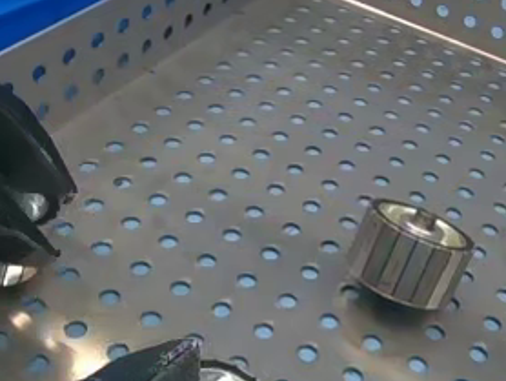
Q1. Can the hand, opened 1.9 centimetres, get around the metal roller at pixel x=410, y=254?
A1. Nope.

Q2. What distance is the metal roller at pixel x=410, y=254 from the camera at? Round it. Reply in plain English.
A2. Relative to the camera, the metal roller at pixel x=410, y=254 sits at a depth of 0.22 metres.

